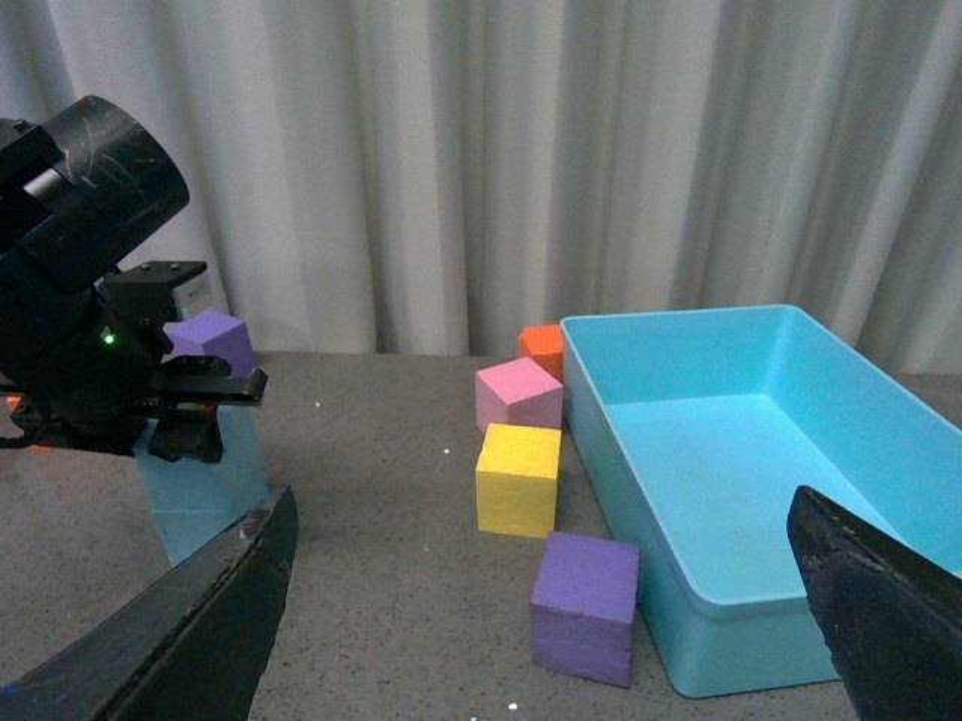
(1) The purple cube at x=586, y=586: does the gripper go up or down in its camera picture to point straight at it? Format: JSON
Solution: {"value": "down"}
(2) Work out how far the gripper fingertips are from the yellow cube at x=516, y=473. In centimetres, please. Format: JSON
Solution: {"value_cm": 33.7}
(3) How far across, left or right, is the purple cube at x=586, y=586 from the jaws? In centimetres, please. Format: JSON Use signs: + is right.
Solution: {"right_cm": 5.3}
